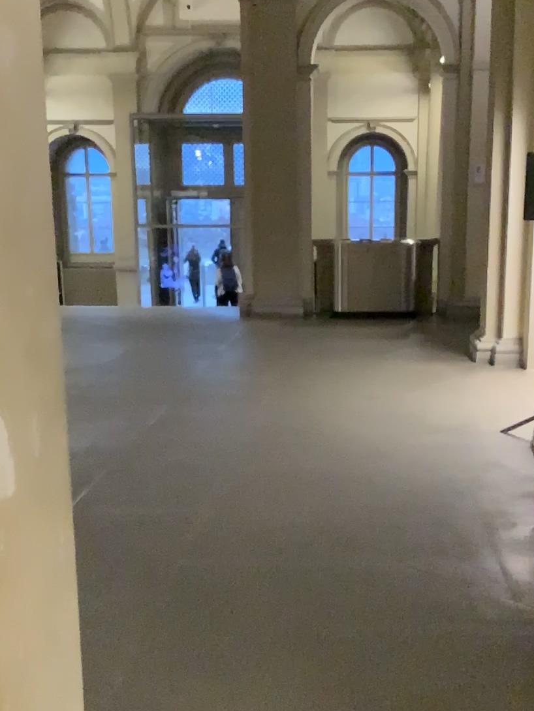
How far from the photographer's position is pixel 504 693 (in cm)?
325

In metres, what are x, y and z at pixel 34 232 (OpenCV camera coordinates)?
(-0.51, -0.27, 2.36)

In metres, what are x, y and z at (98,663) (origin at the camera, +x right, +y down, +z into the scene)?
(-0.58, 1.05, 3.53)

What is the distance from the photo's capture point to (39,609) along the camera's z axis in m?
2.30

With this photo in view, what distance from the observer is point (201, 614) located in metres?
3.94

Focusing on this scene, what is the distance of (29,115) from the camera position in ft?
7.77

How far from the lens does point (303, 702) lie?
323cm

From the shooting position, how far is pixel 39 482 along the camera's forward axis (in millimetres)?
2353

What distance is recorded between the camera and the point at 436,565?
14.5 ft

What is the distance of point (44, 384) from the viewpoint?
2.38 meters

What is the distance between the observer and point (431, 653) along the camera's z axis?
3.56m
